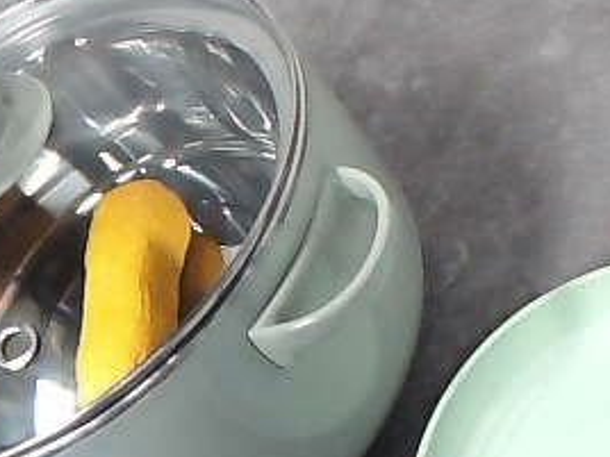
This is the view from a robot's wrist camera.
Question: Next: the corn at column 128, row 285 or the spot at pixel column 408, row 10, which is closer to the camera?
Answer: The corn at column 128, row 285, by the look of it.

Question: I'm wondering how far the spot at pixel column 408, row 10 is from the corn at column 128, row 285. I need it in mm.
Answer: About 253 millimetres apart.

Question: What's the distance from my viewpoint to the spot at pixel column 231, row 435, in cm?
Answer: Roughly 36.1 centimetres from the viewpoint.

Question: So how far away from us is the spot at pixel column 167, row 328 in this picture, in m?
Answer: About 0.436 metres from the camera.

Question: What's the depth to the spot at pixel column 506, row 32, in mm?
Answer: Estimated at 549 millimetres.

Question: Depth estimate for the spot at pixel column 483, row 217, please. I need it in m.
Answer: About 0.484 metres from the camera.

